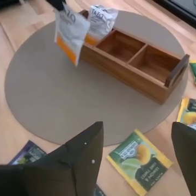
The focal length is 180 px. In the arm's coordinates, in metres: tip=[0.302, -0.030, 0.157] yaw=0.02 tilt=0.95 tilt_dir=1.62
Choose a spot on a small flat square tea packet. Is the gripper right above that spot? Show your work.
Small flat square tea packet: at (69, 33)
Spot straight below the gripper: (136, 178)
Offset right in the image ≈ -0.092 m
Offset up in the image ≈ 0.178 m
Image right, in the arm's axes = (cos(yaw), sin(yaw)) = (cos(0.02), sin(0.02)) = (1.000, 0.020)
Image up, in the arm's axes = (-sin(yaw), cos(yaw)) = (-0.020, 1.000)
Move = offset right · image right + offset up · image up = -0.092 · (1.000, 0.020) + 0.178 · (-0.020, 1.000) = (-0.096, 0.176) m
New position = tip + move = (0.302, -0.030) + (-0.096, 0.176) = (0.206, 0.146) m
Length of the move = √((-0.096)² + 0.176²) = 0.200 m
Lined up (within 0.02 m)? 0.200 ≥ 0.02, so no
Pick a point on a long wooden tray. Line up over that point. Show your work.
Long wooden tray: at (135, 61)
Spot straight below the gripper: (136, 178)
Offset right in the image ≈ 0.006 m
Offset up in the image ≈ 0.194 m
Image right, in the arm's axes = (cos(yaw), sin(yaw)) = (cos(0.02), sin(0.02)) = (1.000, 0.020)
Image up, in the arm's axes = (-sin(yaw), cos(yaw)) = (-0.020, 1.000)
Move = offset right · image right + offset up · image up = 0.006 · (1.000, 0.020) + 0.194 · (-0.020, 1.000) = (0.002, 0.194) m
New position = tip + move = (0.302, -0.030) + (0.002, 0.194) = (0.304, 0.164) m
Length of the move = √(0.002² + 0.194²) = 0.194 m
Lined up to begin with (within 0.02 m)? 0.194 ≥ 0.02, so no
